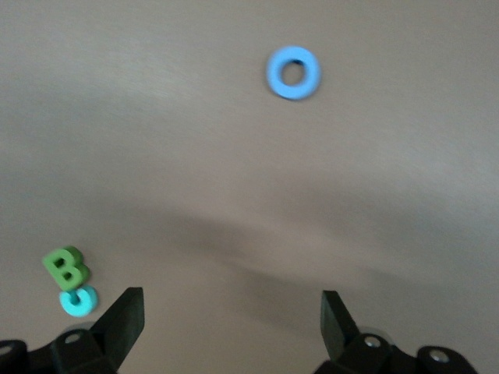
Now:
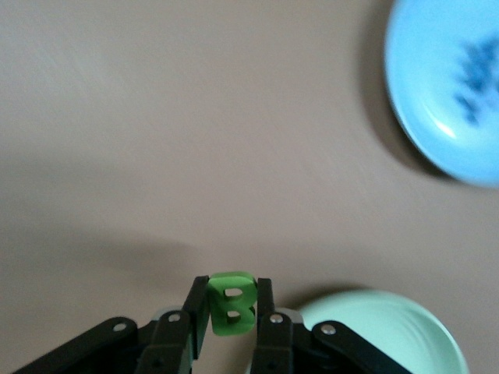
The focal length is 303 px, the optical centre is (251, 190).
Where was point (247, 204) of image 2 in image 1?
out of view
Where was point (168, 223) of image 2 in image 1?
out of view
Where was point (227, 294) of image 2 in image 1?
moved
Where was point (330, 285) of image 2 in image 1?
out of view
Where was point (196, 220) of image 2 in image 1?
out of view
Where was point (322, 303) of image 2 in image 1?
out of view
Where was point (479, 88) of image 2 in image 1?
out of view
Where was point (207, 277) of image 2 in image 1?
on the gripper
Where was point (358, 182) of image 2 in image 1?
out of view
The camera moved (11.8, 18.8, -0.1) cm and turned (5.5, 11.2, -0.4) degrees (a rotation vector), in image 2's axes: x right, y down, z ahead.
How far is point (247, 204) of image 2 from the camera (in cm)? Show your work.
Match in image 1: out of view, so can't triangulate
Depth ≈ 24.3 cm
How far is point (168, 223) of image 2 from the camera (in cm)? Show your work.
Match in image 1: out of view, so can't triangulate
Depth ≈ 23.6 cm
